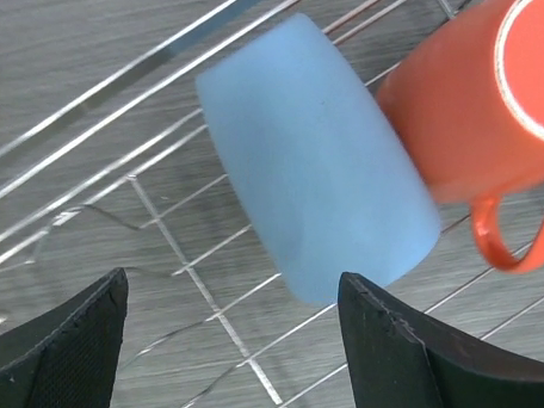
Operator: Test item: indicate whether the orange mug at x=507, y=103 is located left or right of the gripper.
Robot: Going by the photo, right.
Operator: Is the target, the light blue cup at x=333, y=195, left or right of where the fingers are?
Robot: The light blue cup at x=333, y=195? right.
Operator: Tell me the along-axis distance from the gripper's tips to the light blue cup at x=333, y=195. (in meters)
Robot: Still 0.039 meters.
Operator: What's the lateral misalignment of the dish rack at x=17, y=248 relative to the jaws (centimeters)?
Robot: About 13.7 centimeters to the left, I think.
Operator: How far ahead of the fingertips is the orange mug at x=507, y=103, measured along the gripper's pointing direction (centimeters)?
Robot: Approximately 4.0 centimeters.
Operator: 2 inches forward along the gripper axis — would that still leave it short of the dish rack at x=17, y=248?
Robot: yep
